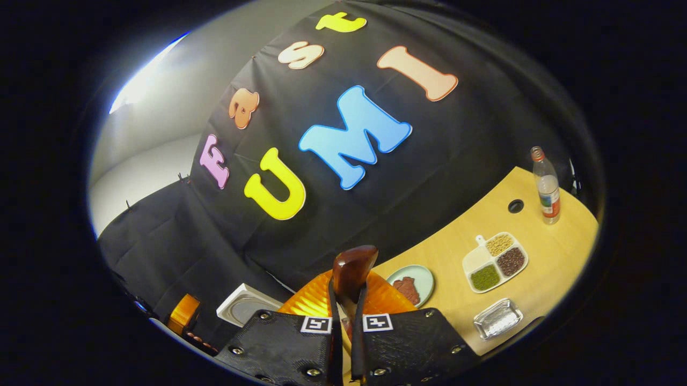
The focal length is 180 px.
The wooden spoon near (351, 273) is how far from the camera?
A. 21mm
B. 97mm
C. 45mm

B

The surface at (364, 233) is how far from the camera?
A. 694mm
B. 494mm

A

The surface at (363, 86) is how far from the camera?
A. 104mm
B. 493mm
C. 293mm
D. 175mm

B

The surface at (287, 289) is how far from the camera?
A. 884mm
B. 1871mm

A

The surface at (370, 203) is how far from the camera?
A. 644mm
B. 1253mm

A

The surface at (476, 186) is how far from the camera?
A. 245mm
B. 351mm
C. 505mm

C

